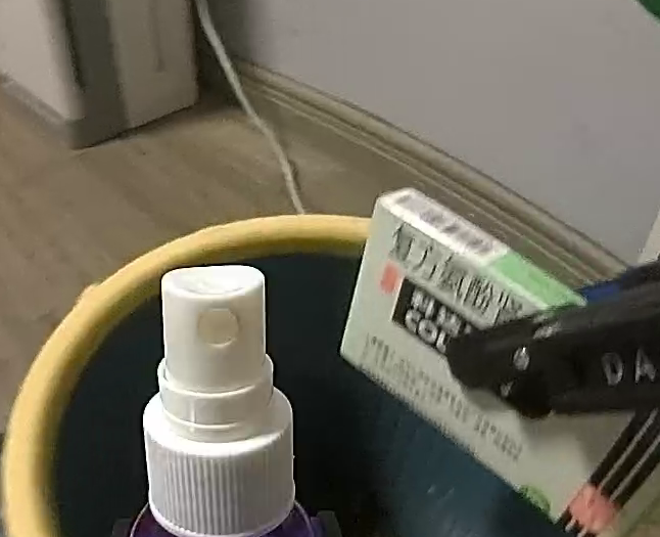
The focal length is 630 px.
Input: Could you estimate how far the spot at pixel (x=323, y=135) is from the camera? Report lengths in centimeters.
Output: 91.3 centimeters
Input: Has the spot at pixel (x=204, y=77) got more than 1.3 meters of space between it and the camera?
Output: no
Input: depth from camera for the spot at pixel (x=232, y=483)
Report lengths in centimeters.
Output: 8.5 centimeters
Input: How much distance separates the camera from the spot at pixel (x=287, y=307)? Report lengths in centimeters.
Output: 35.0 centimeters
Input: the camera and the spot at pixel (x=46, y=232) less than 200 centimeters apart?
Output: yes
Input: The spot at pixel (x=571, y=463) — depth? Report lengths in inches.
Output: 7.2 inches
